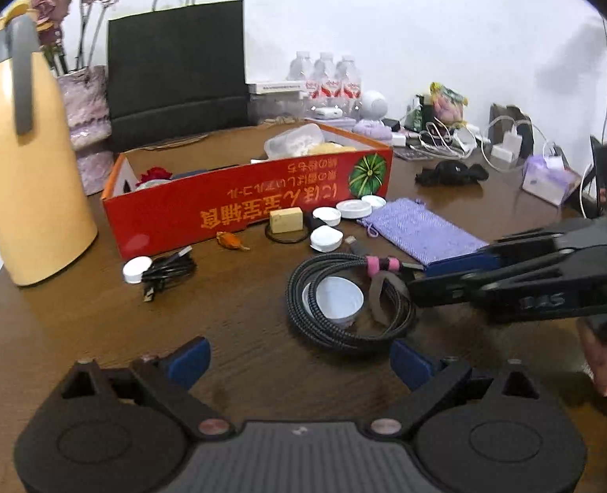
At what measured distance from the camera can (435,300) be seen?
16.9cm

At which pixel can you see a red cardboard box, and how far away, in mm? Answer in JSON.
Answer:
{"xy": [253, 208], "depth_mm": 293}

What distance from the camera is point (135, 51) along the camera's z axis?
0.359 meters

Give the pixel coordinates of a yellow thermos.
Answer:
(29, 165)

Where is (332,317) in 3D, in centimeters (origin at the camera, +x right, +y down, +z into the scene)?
(1.8, 4.4, 17.8)

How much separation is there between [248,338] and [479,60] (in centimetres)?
123.6

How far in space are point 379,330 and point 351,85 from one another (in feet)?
2.127

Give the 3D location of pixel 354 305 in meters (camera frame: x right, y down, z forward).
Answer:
(0.033, 0.038, 0.186)

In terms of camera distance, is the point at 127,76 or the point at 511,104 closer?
the point at 127,76

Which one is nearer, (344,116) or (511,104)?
(344,116)

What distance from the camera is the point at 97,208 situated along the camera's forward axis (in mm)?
378

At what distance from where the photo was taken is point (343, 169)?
1.053 ft

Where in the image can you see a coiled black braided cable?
[306,323]

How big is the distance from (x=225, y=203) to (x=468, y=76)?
1.066 meters

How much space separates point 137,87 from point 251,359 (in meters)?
0.491

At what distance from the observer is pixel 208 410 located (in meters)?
0.062

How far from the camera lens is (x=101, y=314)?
195 mm

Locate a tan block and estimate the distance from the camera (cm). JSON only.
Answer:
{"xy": [287, 220], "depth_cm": 29.3}

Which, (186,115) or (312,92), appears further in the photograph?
(312,92)

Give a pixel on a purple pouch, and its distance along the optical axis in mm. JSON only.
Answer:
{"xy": [419, 234], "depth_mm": 294}

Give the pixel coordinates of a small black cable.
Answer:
(163,269)

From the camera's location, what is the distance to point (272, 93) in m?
0.475

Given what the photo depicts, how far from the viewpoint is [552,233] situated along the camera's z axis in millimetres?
153
